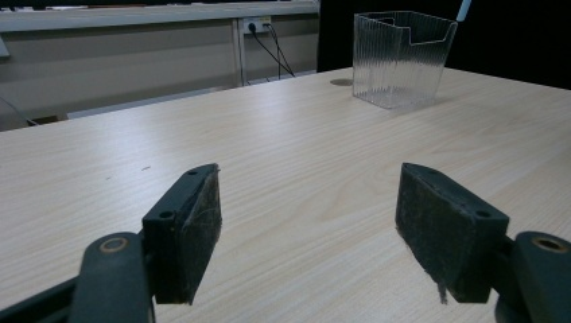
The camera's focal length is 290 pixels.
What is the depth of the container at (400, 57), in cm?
39.0
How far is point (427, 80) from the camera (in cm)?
40.4
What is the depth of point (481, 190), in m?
0.240
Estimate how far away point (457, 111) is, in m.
0.395
